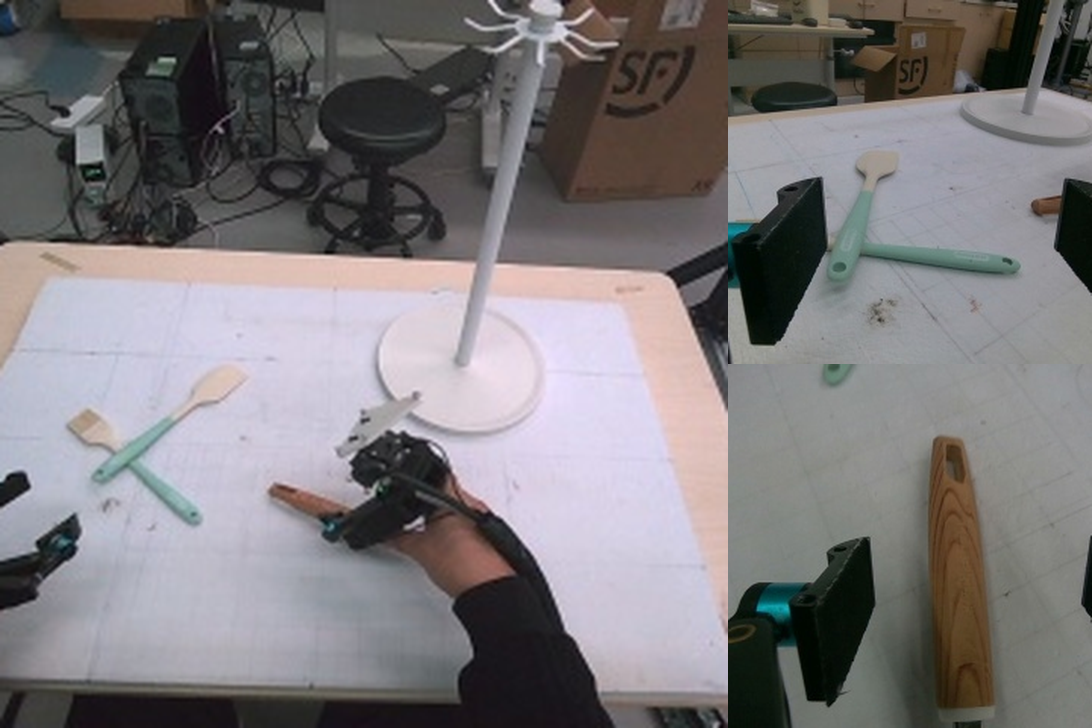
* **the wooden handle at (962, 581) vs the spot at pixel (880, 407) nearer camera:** The wooden handle at (962, 581).
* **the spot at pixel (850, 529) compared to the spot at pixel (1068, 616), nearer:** The spot at pixel (1068, 616).
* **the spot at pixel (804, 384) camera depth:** 8 inches.
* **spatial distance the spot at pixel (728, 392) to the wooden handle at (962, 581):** 7 inches.
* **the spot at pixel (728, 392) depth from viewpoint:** 8 inches.
